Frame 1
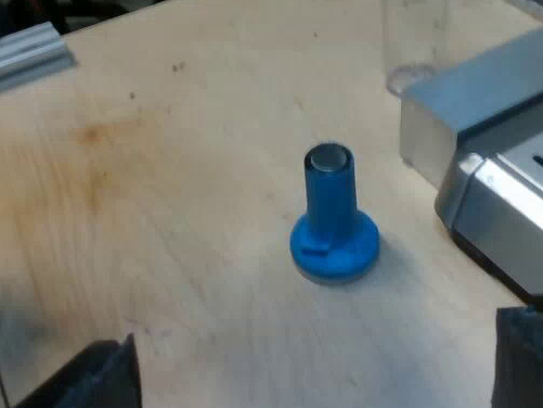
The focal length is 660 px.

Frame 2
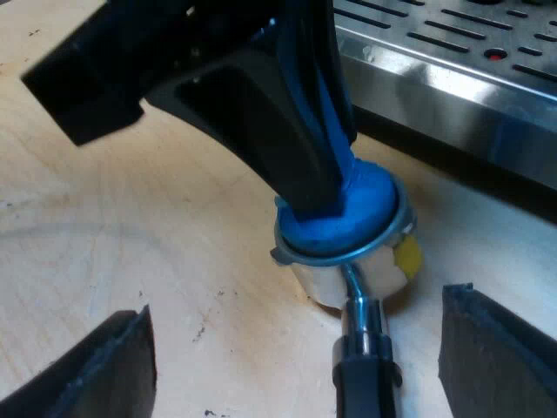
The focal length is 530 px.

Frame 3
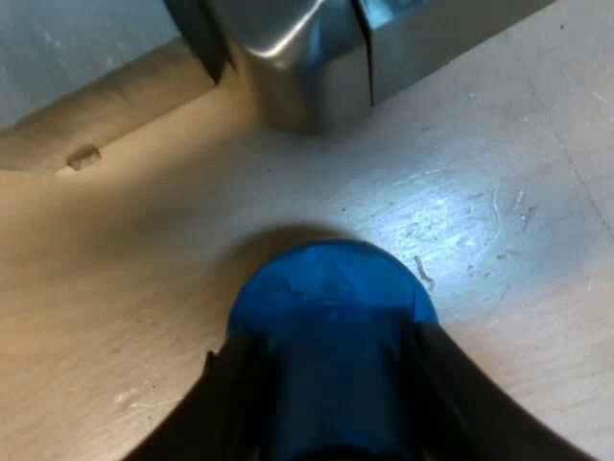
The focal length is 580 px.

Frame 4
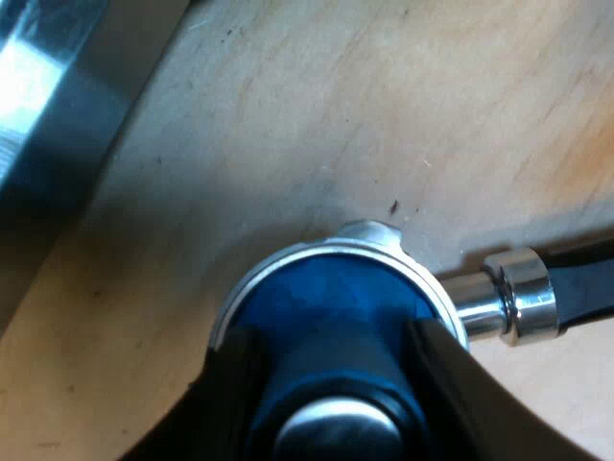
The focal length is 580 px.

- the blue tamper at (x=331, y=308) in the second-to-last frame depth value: 121 millimetres
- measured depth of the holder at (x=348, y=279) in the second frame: 214 millimetres
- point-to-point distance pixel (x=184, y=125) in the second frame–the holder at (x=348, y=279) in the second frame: 192 millimetres
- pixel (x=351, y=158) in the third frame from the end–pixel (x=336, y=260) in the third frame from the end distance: 42 millimetres
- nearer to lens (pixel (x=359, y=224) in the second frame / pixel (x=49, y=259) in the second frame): pixel (x=359, y=224) in the second frame
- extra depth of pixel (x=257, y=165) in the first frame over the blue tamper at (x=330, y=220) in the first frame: 95 millimetres
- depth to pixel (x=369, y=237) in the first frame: 358 millimetres
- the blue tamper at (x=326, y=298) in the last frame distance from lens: 120 millimetres
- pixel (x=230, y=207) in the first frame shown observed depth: 409 millimetres
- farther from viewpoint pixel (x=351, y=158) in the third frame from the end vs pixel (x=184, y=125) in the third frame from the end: pixel (x=184, y=125) in the third frame from the end
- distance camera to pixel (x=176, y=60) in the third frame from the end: 145 millimetres
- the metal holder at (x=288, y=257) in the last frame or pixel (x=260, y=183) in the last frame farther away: pixel (x=260, y=183) in the last frame
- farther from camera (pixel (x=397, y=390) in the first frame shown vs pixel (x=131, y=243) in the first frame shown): pixel (x=131, y=243) in the first frame shown
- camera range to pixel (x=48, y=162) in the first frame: 456 millimetres
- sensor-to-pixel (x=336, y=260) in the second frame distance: 208 millimetres
